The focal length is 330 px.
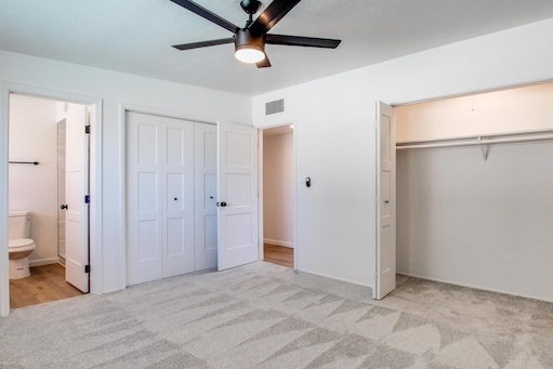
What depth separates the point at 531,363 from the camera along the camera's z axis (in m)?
2.12

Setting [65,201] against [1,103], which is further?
[65,201]

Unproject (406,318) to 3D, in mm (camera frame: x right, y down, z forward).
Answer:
(1135, 1172, 2843)

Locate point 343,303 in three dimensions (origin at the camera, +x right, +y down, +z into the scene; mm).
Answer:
(666, 1177, 3238)

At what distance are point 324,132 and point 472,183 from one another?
5.88 feet

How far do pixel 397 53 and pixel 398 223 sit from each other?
2066mm

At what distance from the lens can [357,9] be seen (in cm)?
244

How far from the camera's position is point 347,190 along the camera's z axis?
3.92 metres

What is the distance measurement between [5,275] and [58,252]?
2250 mm

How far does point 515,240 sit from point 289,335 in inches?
102

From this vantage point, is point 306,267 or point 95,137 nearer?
point 95,137

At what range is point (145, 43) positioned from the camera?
10.0ft

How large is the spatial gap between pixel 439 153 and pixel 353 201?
46.8 inches

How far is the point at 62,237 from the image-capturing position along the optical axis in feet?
16.8

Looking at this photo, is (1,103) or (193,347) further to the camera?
(1,103)

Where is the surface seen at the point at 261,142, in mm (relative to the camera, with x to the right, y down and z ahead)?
(-224, -636, 5049)

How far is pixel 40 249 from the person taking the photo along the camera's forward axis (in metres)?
5.09

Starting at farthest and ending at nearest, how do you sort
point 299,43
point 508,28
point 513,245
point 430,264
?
point 430,264, point 513,245, point 508,28, point 299,43

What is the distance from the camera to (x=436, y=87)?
318cm

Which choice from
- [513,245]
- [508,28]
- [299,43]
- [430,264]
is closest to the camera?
[299,43]

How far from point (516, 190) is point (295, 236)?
2.56 meters

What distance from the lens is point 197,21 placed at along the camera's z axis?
261cm

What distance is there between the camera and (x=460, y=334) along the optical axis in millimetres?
2526
